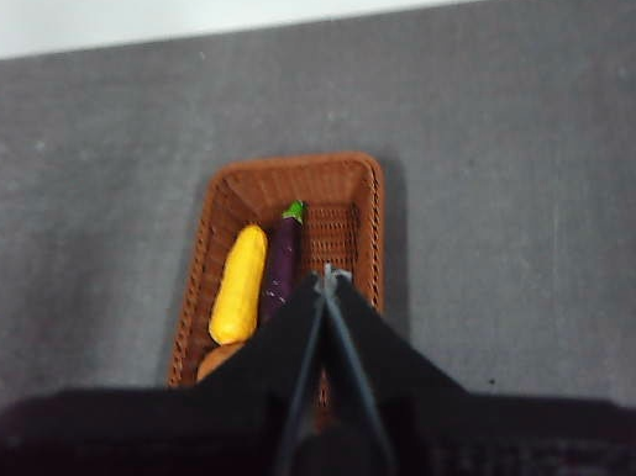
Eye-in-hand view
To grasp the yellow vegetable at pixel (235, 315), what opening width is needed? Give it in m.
~0.040 metres
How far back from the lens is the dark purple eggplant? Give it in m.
~0.577 metres
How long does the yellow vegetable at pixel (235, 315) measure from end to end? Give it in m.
~0.125 metres
